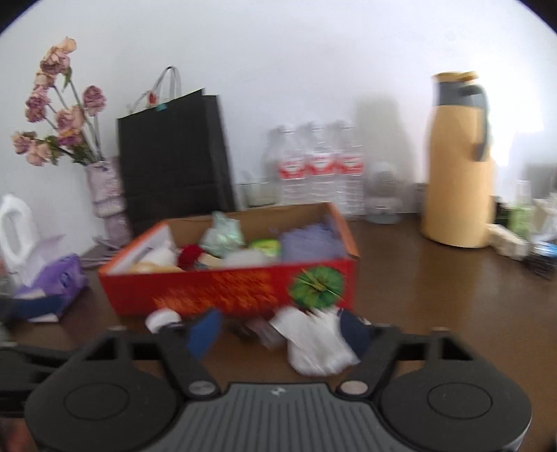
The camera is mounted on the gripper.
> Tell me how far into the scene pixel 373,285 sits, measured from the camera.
12.7 inches
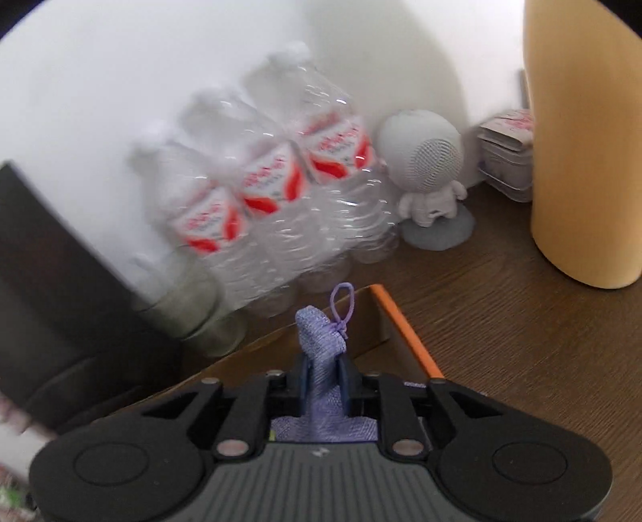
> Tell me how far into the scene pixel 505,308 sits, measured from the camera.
8.3 inches
